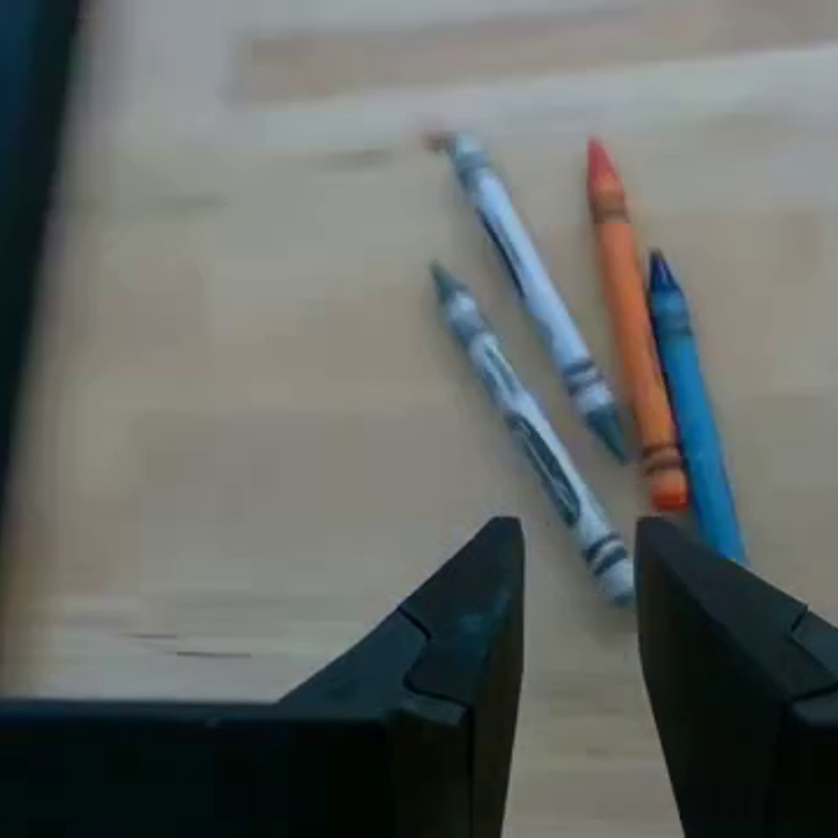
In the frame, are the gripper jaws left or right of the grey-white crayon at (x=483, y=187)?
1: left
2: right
2
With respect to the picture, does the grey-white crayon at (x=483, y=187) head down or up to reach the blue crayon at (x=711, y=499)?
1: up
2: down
2
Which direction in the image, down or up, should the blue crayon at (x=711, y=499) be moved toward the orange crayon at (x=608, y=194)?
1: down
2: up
2
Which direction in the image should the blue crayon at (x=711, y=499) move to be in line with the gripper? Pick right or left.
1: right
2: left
2
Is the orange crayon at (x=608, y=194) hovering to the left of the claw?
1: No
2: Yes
1
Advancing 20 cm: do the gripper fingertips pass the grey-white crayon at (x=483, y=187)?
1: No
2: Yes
2
